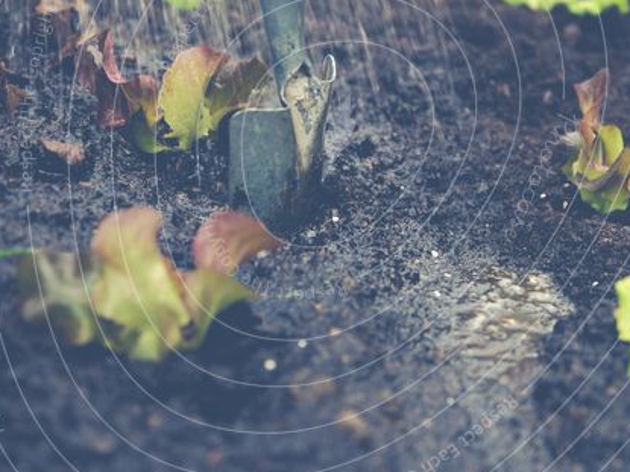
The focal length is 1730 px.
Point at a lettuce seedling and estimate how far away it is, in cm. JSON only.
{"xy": [140, 283], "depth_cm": 67.0}
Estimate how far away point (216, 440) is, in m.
0.661
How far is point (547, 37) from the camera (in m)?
0.907
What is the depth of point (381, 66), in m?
0.875
